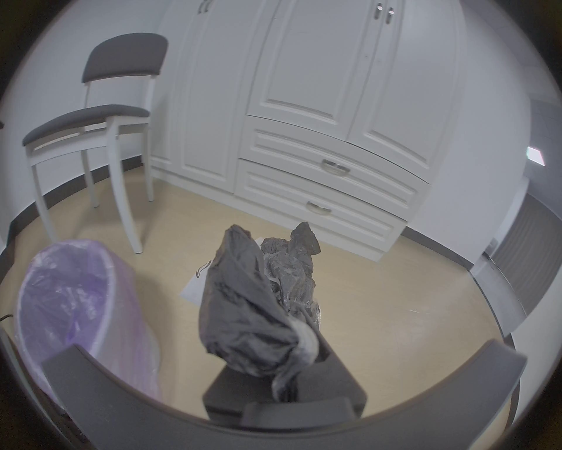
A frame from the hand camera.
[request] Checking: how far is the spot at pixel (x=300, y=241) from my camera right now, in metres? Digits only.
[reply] 0.115
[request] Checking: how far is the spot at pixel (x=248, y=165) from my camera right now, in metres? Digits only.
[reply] 0.626
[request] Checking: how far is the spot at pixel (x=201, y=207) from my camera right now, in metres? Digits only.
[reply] 0.710
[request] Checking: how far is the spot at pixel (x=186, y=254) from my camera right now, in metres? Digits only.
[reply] 0.461
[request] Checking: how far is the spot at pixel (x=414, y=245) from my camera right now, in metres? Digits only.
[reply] 1.033
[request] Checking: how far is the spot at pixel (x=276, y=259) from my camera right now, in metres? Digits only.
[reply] 0.097
